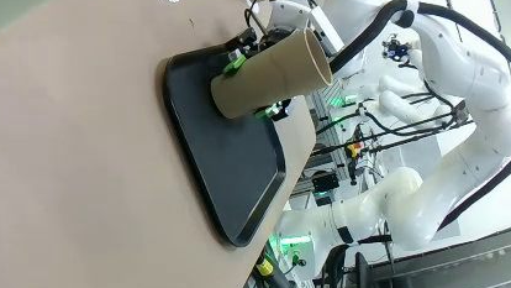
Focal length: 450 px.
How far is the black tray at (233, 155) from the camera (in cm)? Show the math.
Actual size ≈ 27.8 cm
Edge pixels: (193, 52), (261, 219)
Size in the image = √((261 - 193)² + (219 - 52)²) = 180 px
Depth = focal length · actual size / size in the image = 450 · 27.8 / 180 = 69.5 cm
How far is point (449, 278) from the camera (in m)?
3.723
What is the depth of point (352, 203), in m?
1.006
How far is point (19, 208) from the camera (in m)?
0.286
